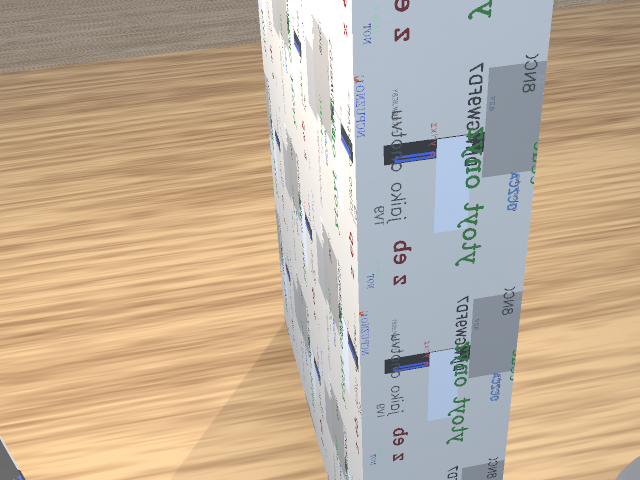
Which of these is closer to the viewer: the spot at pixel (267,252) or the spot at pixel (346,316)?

spot at pixel (346,316)

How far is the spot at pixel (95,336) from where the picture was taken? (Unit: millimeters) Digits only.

523

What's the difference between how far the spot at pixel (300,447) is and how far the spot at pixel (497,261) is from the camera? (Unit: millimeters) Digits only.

171

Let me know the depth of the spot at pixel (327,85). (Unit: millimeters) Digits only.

269

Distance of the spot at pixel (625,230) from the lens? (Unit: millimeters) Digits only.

591

